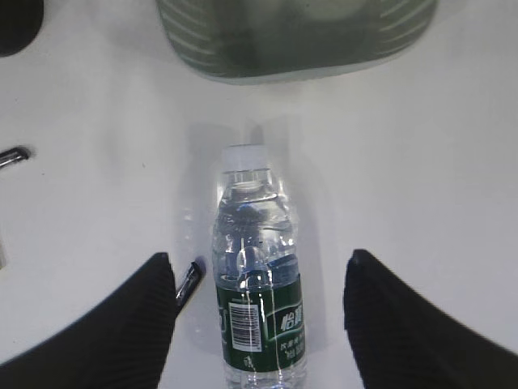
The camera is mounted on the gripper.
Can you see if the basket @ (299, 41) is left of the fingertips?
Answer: Nope.
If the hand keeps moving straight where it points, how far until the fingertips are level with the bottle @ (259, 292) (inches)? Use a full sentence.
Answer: Moving straight along its axis, the tool tip reaches the level of the bottle @ (259, 292) after 4.2 in.
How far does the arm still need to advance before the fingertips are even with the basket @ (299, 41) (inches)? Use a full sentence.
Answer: To be level with the basket @ (299, 41), the gripper must still advance 8.1 in.
